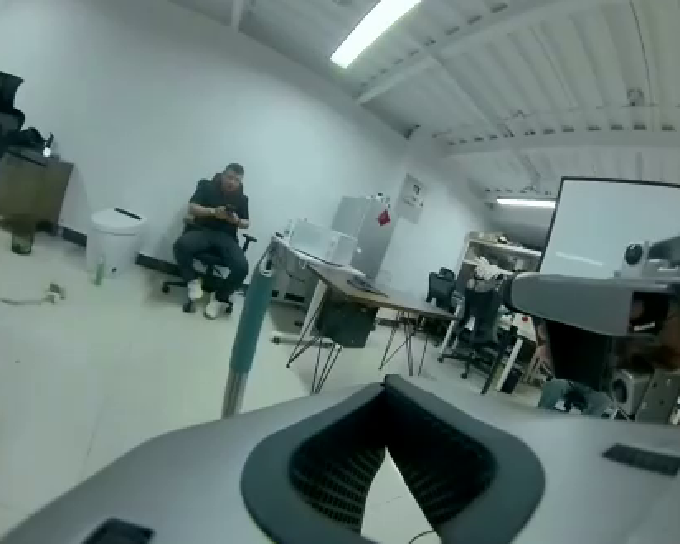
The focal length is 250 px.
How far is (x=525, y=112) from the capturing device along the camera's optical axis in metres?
1.80

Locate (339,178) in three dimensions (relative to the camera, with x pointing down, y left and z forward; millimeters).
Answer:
(-1117, 28, 2878)

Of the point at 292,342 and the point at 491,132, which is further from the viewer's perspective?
the point at 491,132

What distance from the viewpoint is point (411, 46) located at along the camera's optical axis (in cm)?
171.1

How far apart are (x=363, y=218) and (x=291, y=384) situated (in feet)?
5.68

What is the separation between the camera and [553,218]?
3.117 ft

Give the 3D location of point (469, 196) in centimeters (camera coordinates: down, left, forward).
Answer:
(-130.9, -221.8, 381.1)

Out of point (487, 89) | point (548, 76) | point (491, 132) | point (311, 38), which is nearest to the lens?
point (548, 76)

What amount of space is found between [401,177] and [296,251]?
1933 mm

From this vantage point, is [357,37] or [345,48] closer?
[357,37]

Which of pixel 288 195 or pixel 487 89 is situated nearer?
pixel 487 89

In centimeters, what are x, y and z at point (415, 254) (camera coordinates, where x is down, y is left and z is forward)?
(-25.4, -109.9, 352.8)

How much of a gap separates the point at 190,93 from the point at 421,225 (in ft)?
10.66

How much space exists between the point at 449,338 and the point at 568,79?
320.0 cm

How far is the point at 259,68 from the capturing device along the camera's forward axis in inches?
85.90

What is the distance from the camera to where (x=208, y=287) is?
2.28 meters

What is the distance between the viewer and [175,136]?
2.09 metres

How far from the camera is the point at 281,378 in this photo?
1.54 meters

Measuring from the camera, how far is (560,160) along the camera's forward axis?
7.128ft

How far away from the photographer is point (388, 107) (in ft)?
9.45

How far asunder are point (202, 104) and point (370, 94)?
5.955ft

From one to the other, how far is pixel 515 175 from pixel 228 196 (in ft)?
12.65

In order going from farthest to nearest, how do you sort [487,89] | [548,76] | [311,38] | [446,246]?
[446,246] → [311,38] → [487,89] → [548,76]
